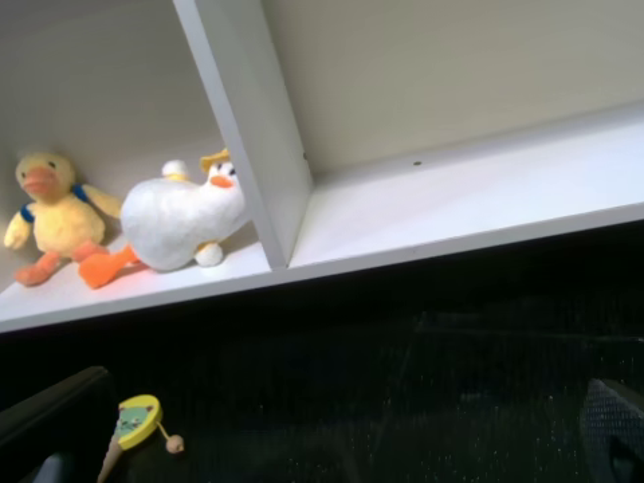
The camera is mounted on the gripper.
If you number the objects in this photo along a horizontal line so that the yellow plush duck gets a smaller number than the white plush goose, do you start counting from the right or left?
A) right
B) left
B
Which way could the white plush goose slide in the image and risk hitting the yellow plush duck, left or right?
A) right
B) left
B
